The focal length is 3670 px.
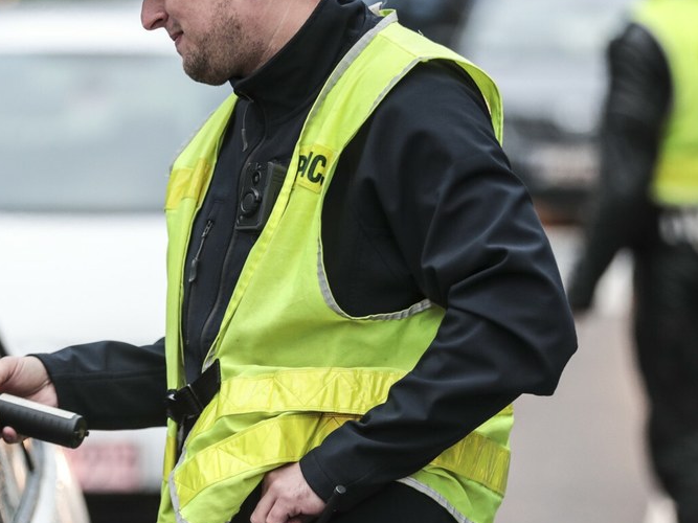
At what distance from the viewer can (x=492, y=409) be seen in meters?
4.54

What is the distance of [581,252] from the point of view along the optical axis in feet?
32.6

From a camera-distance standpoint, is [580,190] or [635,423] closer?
[635,423]

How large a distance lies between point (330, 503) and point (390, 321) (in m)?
0.29

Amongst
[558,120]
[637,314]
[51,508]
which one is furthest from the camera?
[558,120]

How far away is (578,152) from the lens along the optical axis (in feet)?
81.4

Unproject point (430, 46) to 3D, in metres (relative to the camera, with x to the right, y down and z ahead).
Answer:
(0.11, -0.28, 4.85)

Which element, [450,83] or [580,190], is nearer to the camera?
[450,83]

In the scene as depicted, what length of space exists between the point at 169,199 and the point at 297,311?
0.63 m

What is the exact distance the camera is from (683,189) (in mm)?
9710

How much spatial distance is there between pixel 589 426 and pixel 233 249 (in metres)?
10.7

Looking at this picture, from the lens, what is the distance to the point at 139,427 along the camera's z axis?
18.4 feet

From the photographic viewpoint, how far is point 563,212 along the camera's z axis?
25.2m

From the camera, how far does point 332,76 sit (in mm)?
4872

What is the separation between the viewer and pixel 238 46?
493 centimetres

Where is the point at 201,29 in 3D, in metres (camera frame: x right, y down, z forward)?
(-0.20, -0.31, 4.94)

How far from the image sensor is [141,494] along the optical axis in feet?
30.9

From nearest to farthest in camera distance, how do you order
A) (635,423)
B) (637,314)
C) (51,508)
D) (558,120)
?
1. (51,508)
2. (637,314)
3. (635,423)
4. (558,120)

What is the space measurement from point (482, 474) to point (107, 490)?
4650mm

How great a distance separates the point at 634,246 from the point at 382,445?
546cm

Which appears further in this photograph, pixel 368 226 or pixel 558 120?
pixel 558 120

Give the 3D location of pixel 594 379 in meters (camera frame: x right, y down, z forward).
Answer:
(1.17, 0.56, 17.52)

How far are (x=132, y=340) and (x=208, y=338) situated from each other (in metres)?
5.00
